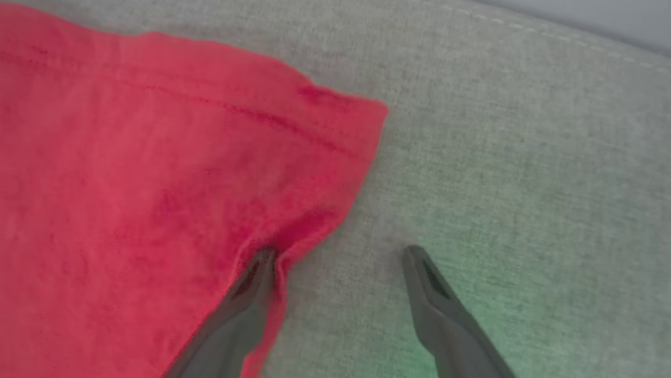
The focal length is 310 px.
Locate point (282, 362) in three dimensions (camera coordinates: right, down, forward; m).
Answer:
(-0.020, 0.067, 0.117)

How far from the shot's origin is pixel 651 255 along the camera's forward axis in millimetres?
121

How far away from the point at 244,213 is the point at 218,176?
0.016 m

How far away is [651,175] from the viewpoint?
12.7 centimetres

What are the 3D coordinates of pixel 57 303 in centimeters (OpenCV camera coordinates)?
(-10.9, 4.5, 11.6)

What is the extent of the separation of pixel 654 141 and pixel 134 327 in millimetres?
224

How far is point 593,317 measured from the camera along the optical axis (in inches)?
4.68

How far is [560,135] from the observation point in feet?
0.426

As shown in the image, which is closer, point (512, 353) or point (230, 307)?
point (230, 307)

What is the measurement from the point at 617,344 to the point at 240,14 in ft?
0.685

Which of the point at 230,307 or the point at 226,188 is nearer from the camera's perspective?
the point at 230,307

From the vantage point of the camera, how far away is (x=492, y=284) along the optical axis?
0.121 meters

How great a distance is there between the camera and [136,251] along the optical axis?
0.392 ft

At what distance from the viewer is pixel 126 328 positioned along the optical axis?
0.114 m

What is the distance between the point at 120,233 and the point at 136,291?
24 millimetres

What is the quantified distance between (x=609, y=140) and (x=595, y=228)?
0.124ft

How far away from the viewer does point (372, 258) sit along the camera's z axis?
123 millimetres

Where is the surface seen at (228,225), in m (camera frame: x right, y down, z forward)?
(-0.039, 0.013, 0.114)

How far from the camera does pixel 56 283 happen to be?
0.117 m

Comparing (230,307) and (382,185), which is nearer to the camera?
(230,307)

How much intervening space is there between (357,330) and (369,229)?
39 mm
